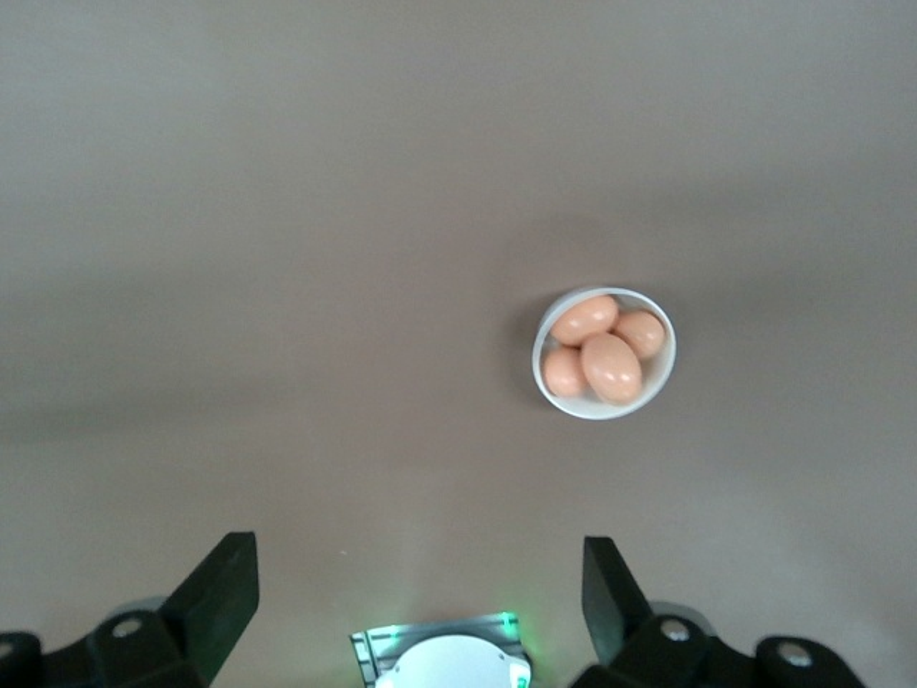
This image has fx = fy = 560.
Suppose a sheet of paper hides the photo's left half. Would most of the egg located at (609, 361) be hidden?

no

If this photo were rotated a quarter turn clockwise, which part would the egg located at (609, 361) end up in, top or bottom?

bottom

